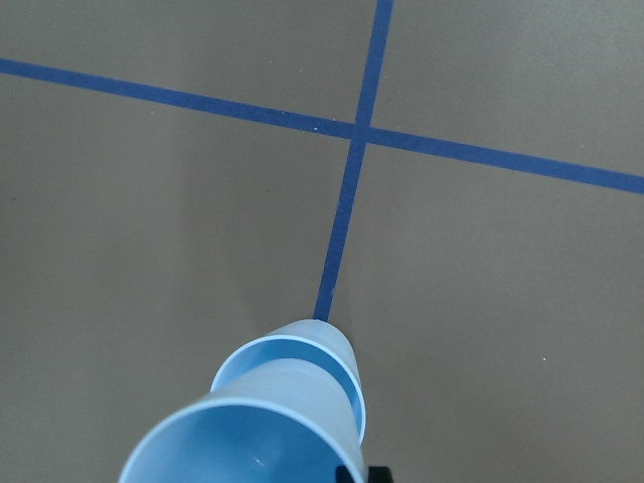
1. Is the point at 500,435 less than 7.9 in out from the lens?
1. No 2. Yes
1.
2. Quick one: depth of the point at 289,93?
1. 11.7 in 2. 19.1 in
1.
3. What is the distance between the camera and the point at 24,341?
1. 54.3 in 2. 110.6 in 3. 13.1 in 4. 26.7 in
3.
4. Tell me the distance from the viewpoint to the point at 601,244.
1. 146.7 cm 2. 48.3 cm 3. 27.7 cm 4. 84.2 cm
3.
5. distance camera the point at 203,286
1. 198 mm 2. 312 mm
2.
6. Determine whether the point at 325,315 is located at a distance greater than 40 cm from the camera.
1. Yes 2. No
2.
